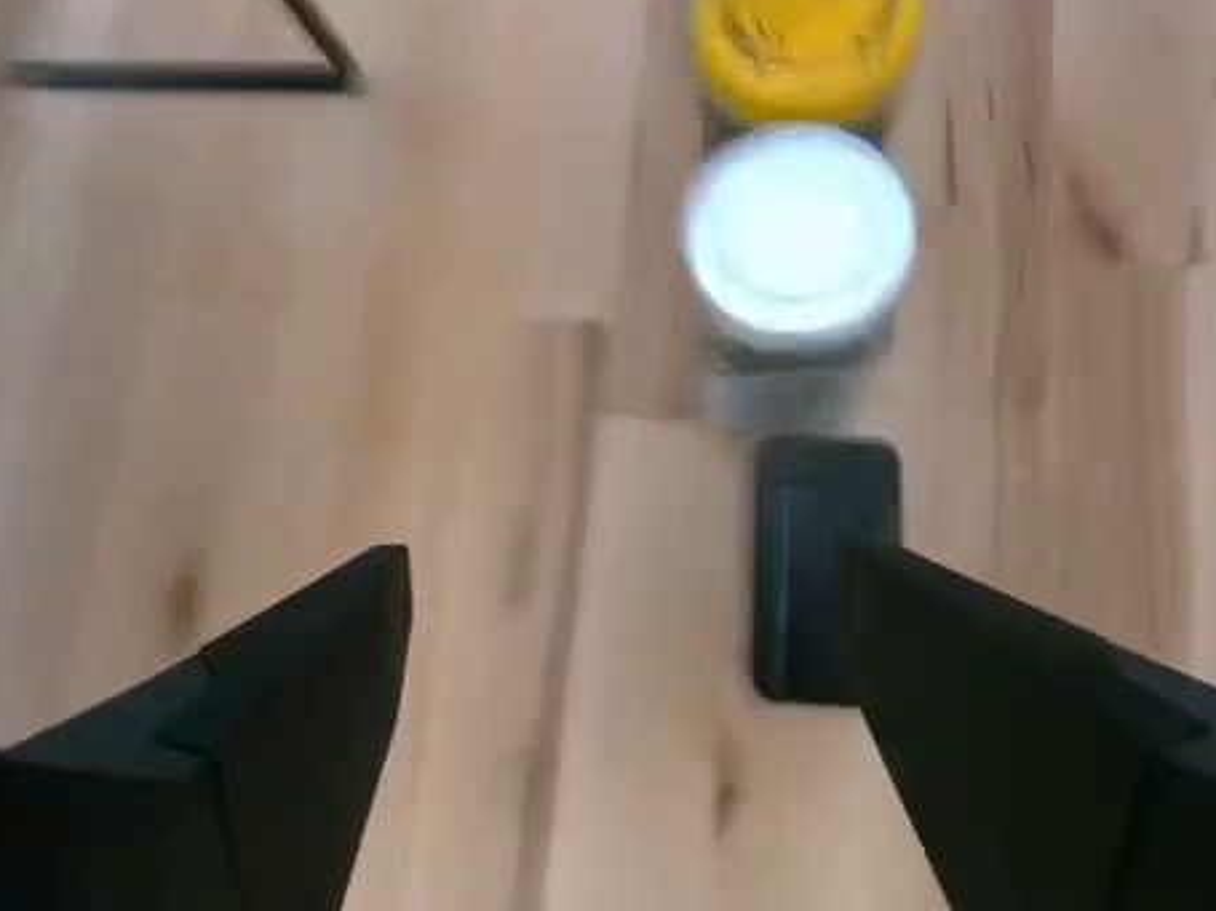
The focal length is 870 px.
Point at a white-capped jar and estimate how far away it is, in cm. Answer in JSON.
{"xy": [797, 212], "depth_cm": 17.8}
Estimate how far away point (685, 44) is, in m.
0.31
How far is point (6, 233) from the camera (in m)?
0.36
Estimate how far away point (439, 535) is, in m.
0.29
